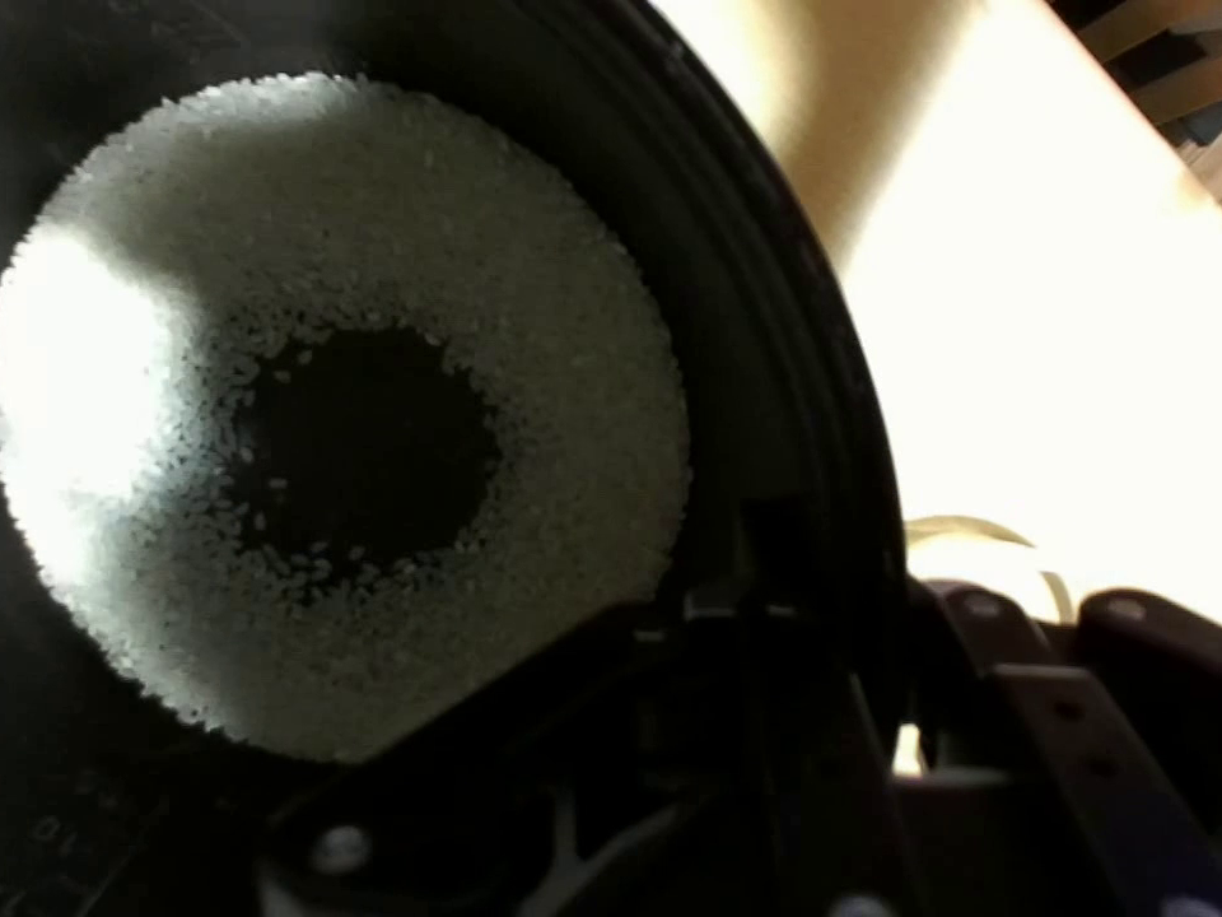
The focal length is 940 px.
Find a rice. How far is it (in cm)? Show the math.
Position in the image: (308, 208)
Edges: (36, 561), (609, 233)
Size in pixels = √((609 − 36)² + (561 − 233)²) = 660 px
Actual size ≈ 15.0 cm
Depth = focal length × actual size ÷ size in pixels = 940 × 15.0 ÷ 660 = 21.4 cm
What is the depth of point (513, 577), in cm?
21.5
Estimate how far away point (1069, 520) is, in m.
0.489
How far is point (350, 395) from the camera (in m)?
0.208
